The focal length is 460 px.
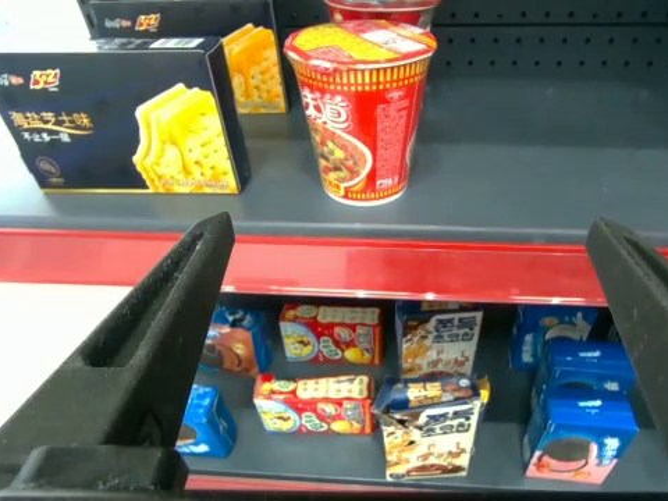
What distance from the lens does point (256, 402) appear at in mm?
577

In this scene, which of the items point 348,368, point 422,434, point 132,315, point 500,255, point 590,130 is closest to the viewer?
point 132,315

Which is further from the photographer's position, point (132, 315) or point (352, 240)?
point (352, 240)

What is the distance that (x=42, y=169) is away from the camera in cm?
35.2

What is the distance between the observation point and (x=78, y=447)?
6.5 centimetres

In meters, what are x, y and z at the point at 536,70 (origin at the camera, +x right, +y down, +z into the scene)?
(0.217, -0.193, 0.468)

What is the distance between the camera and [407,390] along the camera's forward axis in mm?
484

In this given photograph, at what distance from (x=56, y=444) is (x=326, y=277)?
247 mm

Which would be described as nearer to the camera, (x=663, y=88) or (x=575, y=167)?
(x=575, y=167)

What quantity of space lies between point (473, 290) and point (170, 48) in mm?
246

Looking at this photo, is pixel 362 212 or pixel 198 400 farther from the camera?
pixel 198 400

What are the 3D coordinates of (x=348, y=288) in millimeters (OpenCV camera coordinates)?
(11, 26, 311)

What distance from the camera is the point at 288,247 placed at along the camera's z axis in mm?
309

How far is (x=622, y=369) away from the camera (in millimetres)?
507

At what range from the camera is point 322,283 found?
0.313 metres

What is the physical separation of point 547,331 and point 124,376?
0.635m

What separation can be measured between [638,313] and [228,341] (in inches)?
24.00

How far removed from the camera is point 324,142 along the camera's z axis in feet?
0.977

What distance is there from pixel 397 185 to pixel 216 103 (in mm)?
131

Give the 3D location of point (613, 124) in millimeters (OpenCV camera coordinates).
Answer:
(253, -115, 390)

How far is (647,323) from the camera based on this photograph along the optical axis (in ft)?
0.300

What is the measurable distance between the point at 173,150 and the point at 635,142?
37.0cm

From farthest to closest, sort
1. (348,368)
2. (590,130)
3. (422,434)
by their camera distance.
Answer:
(348,368) > (422,434) > (590,130)
